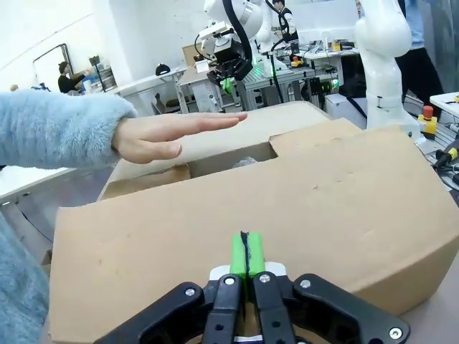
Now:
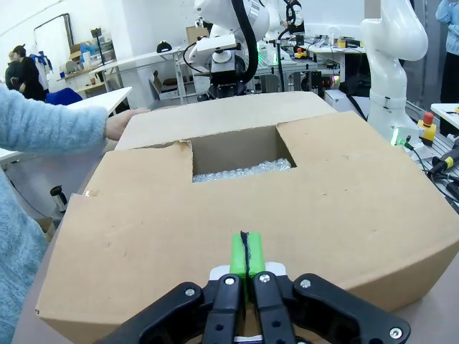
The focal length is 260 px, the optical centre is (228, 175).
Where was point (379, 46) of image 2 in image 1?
[368, 46]
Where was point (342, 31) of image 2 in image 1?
[335, 35]
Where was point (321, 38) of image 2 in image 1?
[316, 44]
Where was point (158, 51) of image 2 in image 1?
[157, 73]
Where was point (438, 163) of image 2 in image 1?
[442, 156]
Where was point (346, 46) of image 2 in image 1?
[341, 48]
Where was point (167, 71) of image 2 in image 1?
[168, 93]
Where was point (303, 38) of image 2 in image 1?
[297, 46]
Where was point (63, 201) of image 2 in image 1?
hidden
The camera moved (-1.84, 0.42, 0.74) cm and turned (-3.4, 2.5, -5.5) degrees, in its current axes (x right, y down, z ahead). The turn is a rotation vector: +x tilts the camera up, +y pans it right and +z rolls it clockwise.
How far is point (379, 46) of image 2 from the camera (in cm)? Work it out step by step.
Same point in image 1: (368, 46)
Lens distortion: too large to triangulate
Depth by eye ≈ 53.4 cm
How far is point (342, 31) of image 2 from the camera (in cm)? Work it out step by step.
Same point in image 1: (335, 35)
Lens distortion: too large to triangulate
Depth by eye ≈ 179.1 cm
